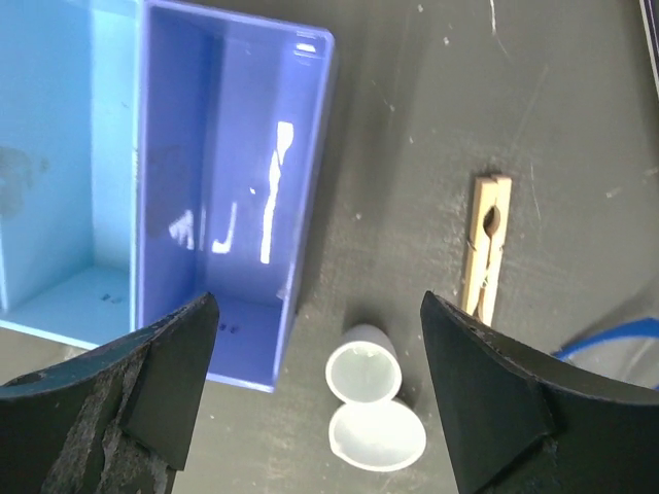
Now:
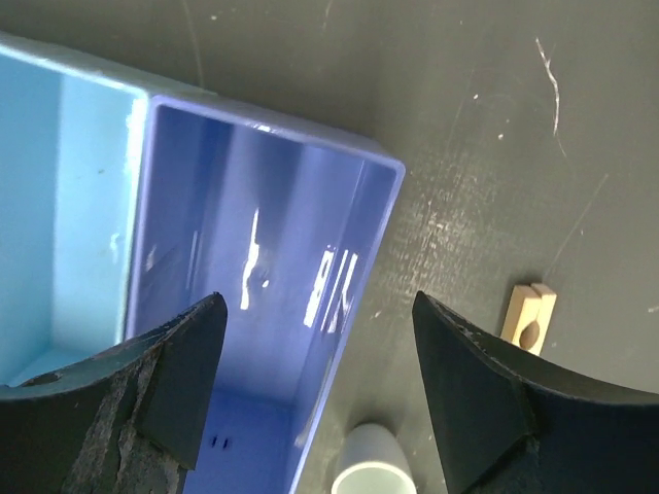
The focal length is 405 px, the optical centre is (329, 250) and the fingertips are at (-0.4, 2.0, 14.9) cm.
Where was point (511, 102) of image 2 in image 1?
[451, 9]
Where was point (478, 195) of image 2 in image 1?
[434, 96]
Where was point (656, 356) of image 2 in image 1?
[621, 242]
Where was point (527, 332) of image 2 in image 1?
[489, 219]
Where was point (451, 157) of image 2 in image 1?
[406, 65]
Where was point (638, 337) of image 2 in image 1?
[601, 223]
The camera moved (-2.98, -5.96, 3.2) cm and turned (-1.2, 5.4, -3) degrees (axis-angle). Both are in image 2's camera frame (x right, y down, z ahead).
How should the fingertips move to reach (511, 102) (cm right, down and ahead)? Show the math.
In image 1: (451, 9)
Lens distortion: small
With the camera's turn undone = (451, 9) rotated by (1.2, -5.4, 3) degrees = (424, 9)
Parallax in y = 9 - 102 = -93 px
Pixels from centre = 9 - 250 = -241 px
Depth = (focal length * move down - pixels from centre * move ahead) / parallax = (405 * (-5.96) - (-241) * 3.2) / (-93) = (-2413.8 - (-771.2)) / (-93) = -1642.6 / (-93) = 17.7 cm
Right of the camera = (x - centre x) * depth / focal length = (511 - 329) * 17.7 / 405 = 8.0 cm
Down from the camera = (y - centre y) * depth / focal length = (102 - 250) * 17.7 / 405 = -6.5 cm
Offset = (right, down, depth) - fingertips = (8.0, -6.5, 17.7) - (-0.4, 2.0, 14.9) = (8.4, -8.5, 2.8) cm
Between the fingers? no
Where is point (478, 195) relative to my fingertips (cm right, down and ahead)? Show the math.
In image 1: (434, 96)
Lens distortion: small
With the camera's turn undone = (434, 96) rotated by (1.2, -5.4, 3) degrees = (403, 94)
Parallax in y = 94 - 195 = -101 px
Pixels from centre = 94 - 250 = -156 px
Depth = (focal length * move down - pixels from centre * move ahead) / parallax = (405 * (-5.96) - (-156) * 3.2) / (-101) = (-2413.8 - (-499.2)) / (-101) = -1914.6 / (-101) = 19.0 cm
Right of the camera = (x - centre x) * depth / focal length = (478 - 329) * 19.0 / 405 = 7.0 cm
Down from the camera = (y - centre y) * depth / focal length = (195 - 250) * 19.0 / 405 = -2.6 cm
Offset = (right, down, depth) - fingertips = (7.0, -2.6, 19.0) - (-0.4, 2.0, 14.9) = (7.4, -4.6, 4.1) cm
Between the fingers? no
